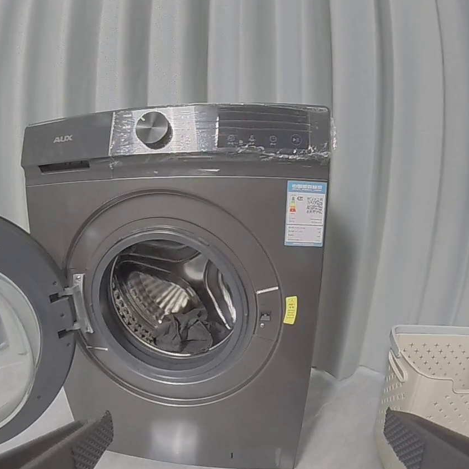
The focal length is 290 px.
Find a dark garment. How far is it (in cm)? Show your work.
Pixel: (185, 332)
Endpoints: (155, 340), (209, 328)
Apparent size = √((209 - 155)² + (340 - 328)²) = 55 px
Real size ≈ 13.8 cm
Distance = focal length · real size / apparent size = 290 · 13.8 / 55 = 72.8 cm
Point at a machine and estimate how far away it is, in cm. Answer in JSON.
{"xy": [107, 276], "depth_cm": 57.7}
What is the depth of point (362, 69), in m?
0.764
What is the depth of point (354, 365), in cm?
109.1
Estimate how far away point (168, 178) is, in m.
0.478
